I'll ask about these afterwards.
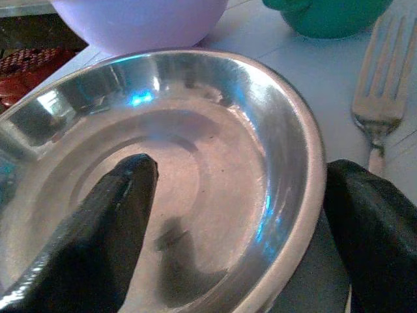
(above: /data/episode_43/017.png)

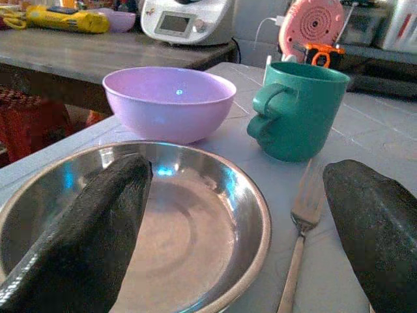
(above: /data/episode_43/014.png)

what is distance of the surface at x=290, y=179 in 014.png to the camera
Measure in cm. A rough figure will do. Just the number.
26

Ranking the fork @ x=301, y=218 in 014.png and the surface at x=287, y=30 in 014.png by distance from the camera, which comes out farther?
surface at x=287, y=30 in 014.png

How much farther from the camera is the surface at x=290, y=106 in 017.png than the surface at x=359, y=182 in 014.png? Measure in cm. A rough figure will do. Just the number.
2

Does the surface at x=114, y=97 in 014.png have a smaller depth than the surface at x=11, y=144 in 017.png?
No.

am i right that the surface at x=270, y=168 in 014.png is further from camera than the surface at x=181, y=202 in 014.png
Yes.

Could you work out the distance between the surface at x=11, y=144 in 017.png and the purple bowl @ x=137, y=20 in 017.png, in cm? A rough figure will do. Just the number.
10

